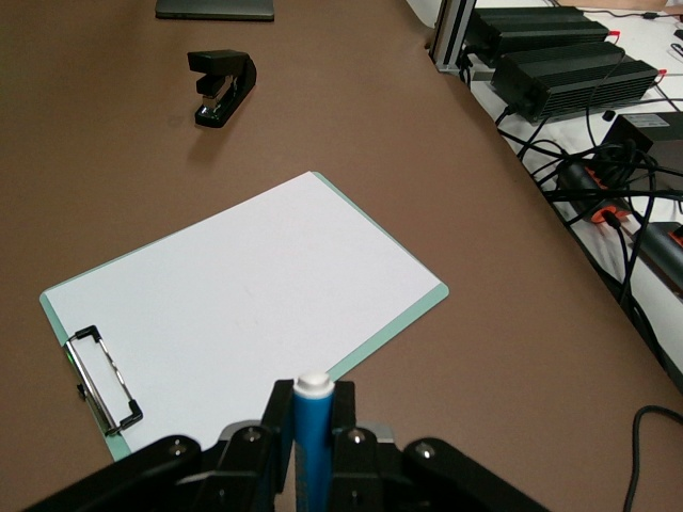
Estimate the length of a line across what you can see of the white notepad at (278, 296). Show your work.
True size ≈ 28.0 cm
Edges: (121, 371), (395, 242)
Size in pixels = √((395 − 121)² + (371 − 242)²) = 303 px
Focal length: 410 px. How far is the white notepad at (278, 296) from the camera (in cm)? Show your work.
Depth = focal length × true size ÷ size in pixels = 410 × 28.0 ÷ 303 = 37.9 cm
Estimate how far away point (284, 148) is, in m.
0.530
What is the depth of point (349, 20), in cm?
80.4
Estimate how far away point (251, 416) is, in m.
0.313
